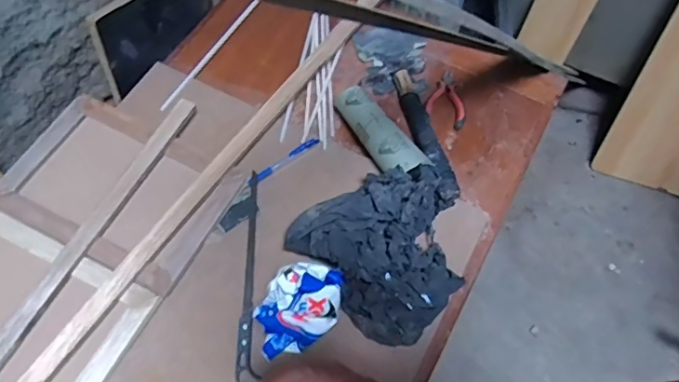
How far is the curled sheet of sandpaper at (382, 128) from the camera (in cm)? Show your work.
Edges: (339, 94), (410, 170)
Physical size parallel to the image plane: about 15.5 cm
Size in pixels = sqrt((410 - 339)^2 + (170 - 94)^2) = 104 px
Focal length: about 530 px
Depth = focal length * physical size / size in pixels = 530 * 15.5 / 104 = 79.0 cm
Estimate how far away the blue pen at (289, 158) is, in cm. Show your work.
Edges: (256, 178), (318, 138)
Physical size parallel to the image plane: about 10.9 cm
Size in pixels = sqrt((318 - 256)^2 + (178 - 138)^2) = 74 px
Depth = focal length * physical size / size in pixels = 530 * 10.9 / 74 = 78.1 cm
